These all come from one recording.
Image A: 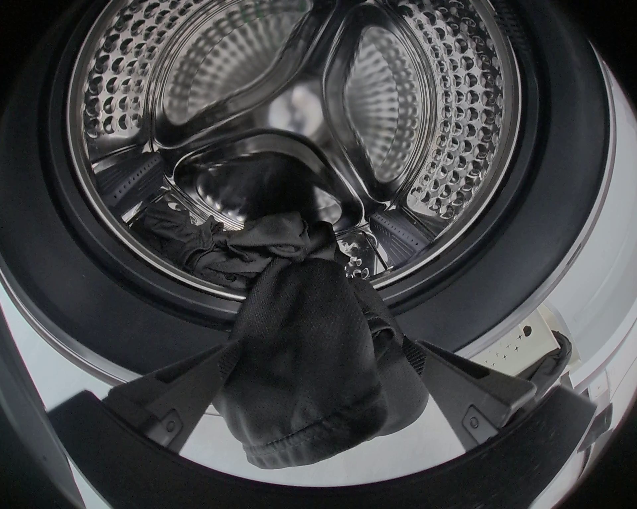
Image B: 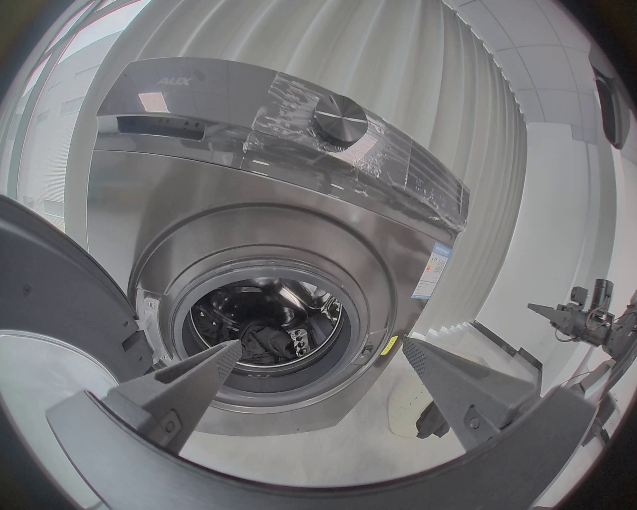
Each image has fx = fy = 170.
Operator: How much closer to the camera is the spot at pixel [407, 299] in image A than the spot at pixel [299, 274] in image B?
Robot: 8.3 centimeters.
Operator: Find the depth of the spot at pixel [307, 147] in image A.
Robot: ~25.1 centimeters.
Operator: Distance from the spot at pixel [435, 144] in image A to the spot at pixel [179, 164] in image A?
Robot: ~45.5 centimeters.
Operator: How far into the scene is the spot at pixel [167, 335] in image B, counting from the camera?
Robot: ~19.3 centimeters.
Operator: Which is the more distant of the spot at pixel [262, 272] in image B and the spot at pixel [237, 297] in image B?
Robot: The spot at pixel [237, 297] in image B.
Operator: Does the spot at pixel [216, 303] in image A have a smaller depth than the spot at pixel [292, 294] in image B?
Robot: Yes.
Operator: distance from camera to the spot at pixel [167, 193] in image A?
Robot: ~23.1 centimeters.
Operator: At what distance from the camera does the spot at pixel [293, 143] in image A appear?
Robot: ~24.4 centimeters.
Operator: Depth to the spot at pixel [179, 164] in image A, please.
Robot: ~22.7 centimeters.
